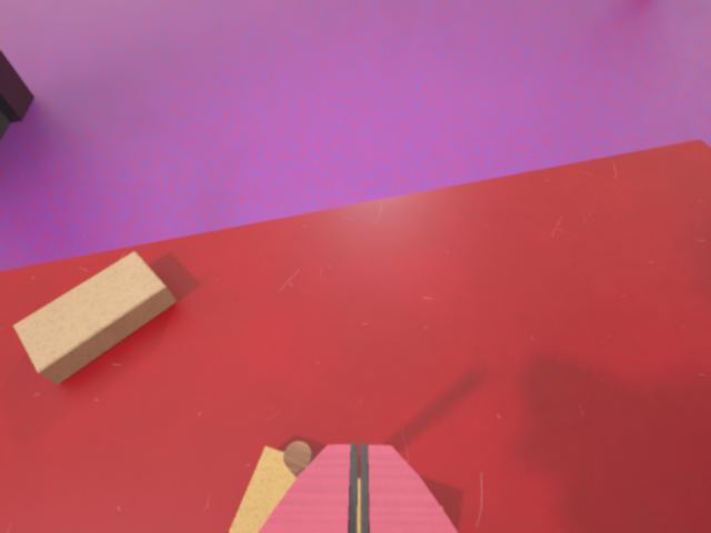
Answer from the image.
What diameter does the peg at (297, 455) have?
Roughly 0.7 centimeters
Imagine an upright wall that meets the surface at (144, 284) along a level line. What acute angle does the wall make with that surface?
Roughly 90 degrees
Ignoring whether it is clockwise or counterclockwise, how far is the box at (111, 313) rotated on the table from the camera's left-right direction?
Roughly 45 degrees
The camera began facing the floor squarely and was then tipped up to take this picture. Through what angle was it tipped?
Roughly 38 degrees
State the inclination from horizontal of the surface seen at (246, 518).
Roughly 0 degrees
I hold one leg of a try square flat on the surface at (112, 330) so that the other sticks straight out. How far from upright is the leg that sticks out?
Roughly 89 degrees
